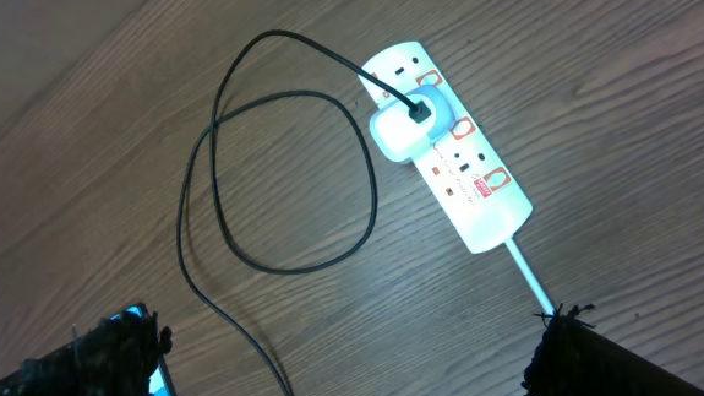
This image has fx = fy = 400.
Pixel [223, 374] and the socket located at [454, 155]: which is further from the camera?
Pixel [223, 374].
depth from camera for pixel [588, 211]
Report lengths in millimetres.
Approximately 341 mm.
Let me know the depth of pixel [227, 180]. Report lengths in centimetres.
Approximately 45.2 cm.
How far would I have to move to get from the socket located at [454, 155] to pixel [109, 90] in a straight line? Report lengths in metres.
Approximately 0.449 m.
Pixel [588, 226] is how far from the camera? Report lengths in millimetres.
Approximately 341 mm.
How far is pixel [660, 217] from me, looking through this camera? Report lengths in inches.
Approximately 12.8 in.
